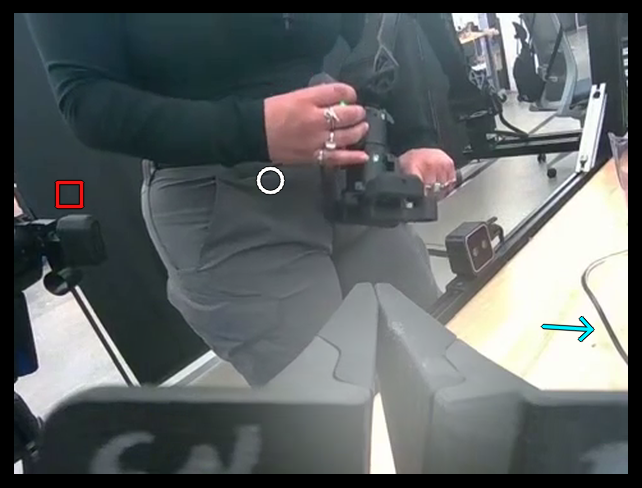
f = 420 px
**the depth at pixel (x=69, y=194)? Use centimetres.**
183.5 centimeters.

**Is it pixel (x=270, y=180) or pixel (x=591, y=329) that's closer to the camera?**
Pixel (x=591, y=329).

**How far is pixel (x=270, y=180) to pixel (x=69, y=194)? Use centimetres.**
164.9 centimeters.

